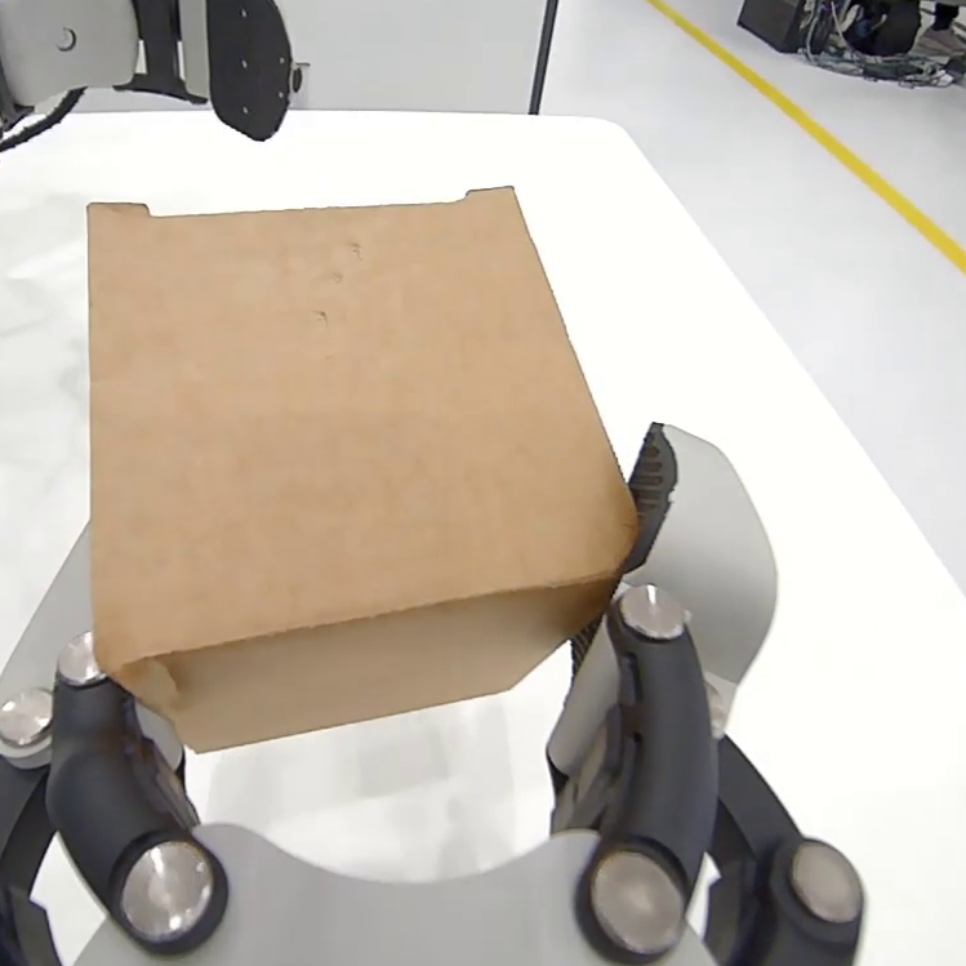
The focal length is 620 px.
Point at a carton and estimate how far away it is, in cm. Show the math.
Location: (332, 410)
Opposite edges: (91, 479), (615, 459)
Size in the image = sqrt((615 - 91)**2 + (479 - 459)**2) = 524 px
Physical size ~ 7.7 cm
Distance from the camera = focal length * physical size / size in the image = 620 * 7.7 / 524 = 9.1 cm
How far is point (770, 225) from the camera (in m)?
1.788
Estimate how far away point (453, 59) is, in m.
0.786
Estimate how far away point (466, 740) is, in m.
0.235
